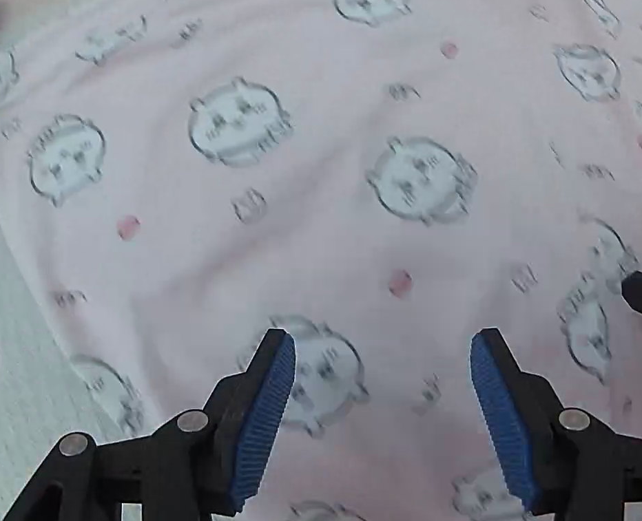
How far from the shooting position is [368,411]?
16.5 centimetres

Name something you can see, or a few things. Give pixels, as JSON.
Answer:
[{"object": "pink cartoon-print cotton garment", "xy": [389, 104]}]

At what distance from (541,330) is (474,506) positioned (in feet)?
0.283

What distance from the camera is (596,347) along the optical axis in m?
0.171

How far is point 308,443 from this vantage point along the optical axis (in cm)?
16.2

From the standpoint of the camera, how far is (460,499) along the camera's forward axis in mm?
156

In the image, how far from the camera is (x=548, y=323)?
0.569 ft

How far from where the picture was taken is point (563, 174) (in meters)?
0.189

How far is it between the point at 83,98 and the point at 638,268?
0.311 metres

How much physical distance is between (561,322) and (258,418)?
0.488 ft

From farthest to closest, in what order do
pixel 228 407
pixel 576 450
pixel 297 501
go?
1. pixel 297 501
2. pixel 228 407
3. pixel 576 450

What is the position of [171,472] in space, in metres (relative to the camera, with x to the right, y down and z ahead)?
(-0.029, 0.040, 0.070)

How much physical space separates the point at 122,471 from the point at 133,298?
0.360ft

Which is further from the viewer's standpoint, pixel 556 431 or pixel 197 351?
pixel 197 351

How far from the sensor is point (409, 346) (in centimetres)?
17.1

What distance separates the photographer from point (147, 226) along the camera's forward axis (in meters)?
0.181

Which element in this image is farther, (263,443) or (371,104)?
(371,104)

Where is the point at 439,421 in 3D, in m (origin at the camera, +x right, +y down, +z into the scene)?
(0.047, 0.068, 0.164)
